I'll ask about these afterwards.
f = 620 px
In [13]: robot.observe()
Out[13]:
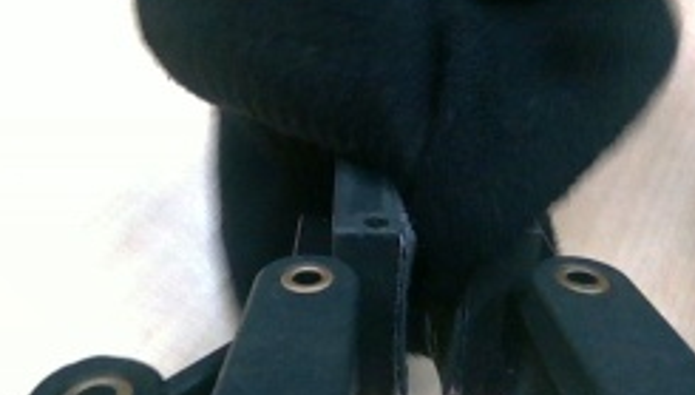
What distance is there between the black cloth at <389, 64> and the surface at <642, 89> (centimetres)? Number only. 3.9
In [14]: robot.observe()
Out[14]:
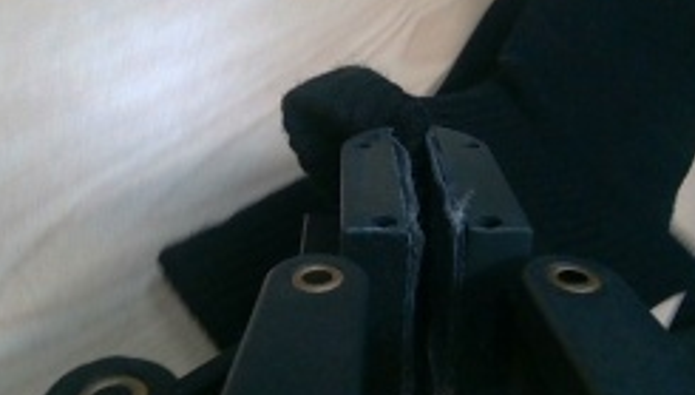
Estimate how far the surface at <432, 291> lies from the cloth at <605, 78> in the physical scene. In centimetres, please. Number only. 18.0
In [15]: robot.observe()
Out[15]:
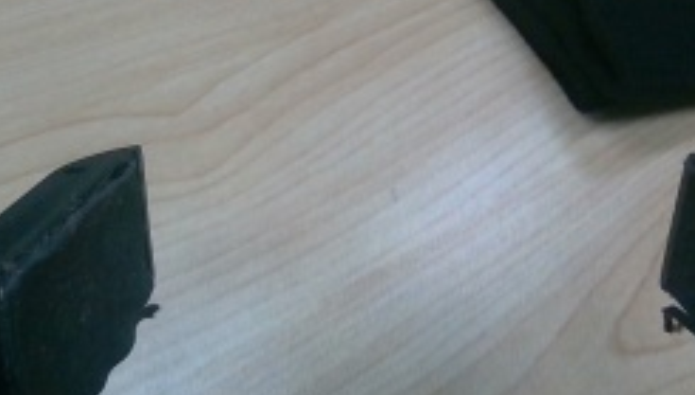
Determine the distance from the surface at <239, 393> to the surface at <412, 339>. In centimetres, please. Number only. 3.8
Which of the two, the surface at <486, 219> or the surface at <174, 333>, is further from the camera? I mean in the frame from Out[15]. surface at <486, 219>
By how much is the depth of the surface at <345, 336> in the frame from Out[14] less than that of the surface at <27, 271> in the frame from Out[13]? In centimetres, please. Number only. 10.2
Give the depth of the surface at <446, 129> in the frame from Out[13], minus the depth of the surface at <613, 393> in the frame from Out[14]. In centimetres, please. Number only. 3.2
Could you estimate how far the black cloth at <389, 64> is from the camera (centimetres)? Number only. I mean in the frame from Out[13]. 9.3
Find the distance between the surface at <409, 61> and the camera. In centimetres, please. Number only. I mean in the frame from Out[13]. 9.3
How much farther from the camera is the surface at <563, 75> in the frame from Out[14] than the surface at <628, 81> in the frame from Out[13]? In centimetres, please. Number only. 13.0
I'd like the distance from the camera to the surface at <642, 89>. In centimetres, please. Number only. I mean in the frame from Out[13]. 9.4
